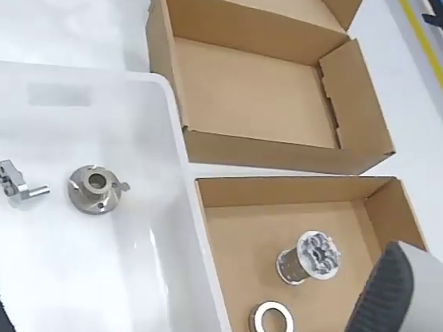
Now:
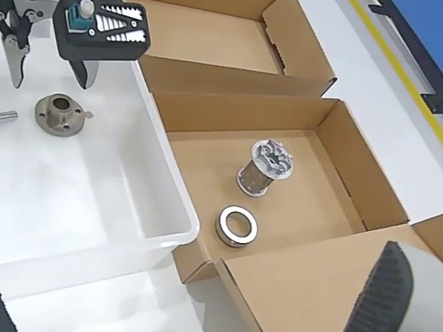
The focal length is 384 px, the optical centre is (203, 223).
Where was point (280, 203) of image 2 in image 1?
[319, 292]
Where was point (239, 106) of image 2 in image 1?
[287, 182]
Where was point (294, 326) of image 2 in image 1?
out of view
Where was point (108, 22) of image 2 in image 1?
moved
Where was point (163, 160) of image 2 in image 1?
[205, 279]
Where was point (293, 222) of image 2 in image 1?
[331, 316]
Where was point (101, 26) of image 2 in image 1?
moved
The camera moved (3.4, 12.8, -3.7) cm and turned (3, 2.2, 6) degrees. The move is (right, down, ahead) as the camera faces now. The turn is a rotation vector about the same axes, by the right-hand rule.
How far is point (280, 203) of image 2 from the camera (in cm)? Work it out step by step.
In image 1: (319, 292)
Lens distortion: small
Without the rotation = (319, 292) rotated by (-3, -2.2, -6) degrees = (312, 300)
Disparity in y = 300 − 203 = 97 px
Pixels from centre = 300 − 223 = 77 px
Depth = (focal length × move down − pixels from centre × move ahead) / disparity = (384 × 12.8 − 77 × (-3.7)) / 97 = (4915.2 − (-284.9)) / 97 = 5200.1 / 97 = 53.6 cm
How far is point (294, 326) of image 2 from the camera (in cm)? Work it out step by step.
In image 1: out of view, so can't triangulate
Depth by eye ≈ 33.5 cm
